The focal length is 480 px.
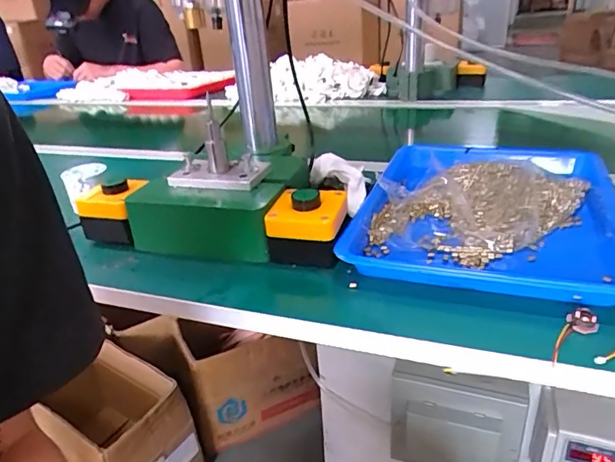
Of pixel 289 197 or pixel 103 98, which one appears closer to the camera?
pixel 289 197

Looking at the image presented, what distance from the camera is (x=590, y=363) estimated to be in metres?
0.320

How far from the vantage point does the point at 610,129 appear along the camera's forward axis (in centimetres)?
101.8

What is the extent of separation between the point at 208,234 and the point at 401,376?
0.400 meters

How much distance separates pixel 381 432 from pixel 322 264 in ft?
1.870

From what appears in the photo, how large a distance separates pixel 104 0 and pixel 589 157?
1889mm

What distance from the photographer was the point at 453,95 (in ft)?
3.794

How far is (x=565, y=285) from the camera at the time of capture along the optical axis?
368 mm

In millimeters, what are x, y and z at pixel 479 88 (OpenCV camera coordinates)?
(432, -359, 1205)

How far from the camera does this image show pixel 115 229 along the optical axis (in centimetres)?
53.8

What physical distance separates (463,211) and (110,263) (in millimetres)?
384

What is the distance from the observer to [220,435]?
3.670 feet

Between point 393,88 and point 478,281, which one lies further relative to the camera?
point 393,88

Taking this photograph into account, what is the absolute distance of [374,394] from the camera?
34.14 inches

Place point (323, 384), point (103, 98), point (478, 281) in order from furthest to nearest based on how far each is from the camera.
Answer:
point (103, 98) → point (323, 384) → point (478, 281)

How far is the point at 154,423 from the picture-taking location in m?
0.931

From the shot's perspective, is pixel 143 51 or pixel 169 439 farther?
pixel 143 51

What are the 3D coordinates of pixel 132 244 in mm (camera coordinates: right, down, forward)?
(-196, 15, 536)

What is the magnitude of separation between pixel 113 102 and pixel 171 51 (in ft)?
1.766

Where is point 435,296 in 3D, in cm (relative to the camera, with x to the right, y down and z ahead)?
(10.9, 5.6, 40.7)

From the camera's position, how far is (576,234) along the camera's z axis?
501 mm

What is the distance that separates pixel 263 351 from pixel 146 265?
25.83 inches

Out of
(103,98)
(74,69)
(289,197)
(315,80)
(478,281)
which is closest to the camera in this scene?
(478,281)
